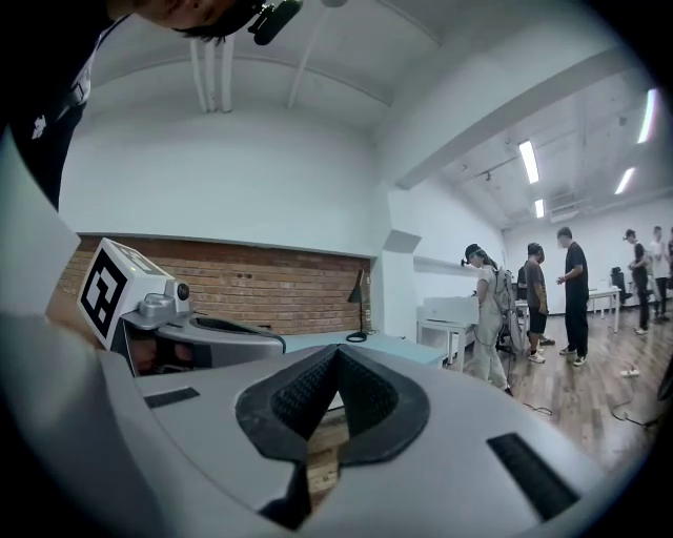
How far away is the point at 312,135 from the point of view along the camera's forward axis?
1.378m

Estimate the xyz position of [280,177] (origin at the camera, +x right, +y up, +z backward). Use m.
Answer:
(-0.489, 0.747, -1.174)

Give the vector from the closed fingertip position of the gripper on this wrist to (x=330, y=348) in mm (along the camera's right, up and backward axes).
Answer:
(1, -6, 0)

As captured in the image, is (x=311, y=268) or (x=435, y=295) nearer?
(x=311, y=268)

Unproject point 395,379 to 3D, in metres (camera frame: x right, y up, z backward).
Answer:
(0.026, -0.051, -0.060)

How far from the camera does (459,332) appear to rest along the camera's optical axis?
1252mm

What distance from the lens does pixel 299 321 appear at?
1208 millimetres

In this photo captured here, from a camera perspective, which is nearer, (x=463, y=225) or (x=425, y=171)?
(x=425, y=171)

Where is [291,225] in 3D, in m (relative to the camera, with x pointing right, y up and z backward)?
(-0.360, 0.315, -1.163)

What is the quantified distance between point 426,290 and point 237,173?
7.840 feet

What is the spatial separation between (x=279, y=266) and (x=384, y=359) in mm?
1236

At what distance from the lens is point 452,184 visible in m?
2.437

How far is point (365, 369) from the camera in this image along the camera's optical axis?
0.079 metres

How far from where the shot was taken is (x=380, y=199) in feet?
4.719

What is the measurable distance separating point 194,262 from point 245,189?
67.2 cm

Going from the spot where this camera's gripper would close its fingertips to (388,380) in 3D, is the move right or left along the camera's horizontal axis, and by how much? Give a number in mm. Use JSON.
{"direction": "right", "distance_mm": 30}

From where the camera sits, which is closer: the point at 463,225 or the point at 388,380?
the point at 388,380

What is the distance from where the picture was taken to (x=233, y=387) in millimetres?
45

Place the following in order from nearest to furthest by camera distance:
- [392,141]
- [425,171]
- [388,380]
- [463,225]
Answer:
[388,380], [425,171], [392,141], [463,225]

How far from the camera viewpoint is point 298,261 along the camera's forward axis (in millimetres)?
1283

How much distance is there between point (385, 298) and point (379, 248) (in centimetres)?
46.4

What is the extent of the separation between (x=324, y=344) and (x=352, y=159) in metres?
1.806

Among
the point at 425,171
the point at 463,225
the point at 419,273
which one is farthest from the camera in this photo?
the point at 463,225

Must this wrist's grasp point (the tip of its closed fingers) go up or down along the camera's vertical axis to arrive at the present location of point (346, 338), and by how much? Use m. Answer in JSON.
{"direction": "down", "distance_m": 0.471}

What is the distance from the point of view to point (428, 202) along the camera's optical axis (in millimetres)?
2033

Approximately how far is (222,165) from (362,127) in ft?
5.761

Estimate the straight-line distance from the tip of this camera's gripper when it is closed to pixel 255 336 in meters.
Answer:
0.072
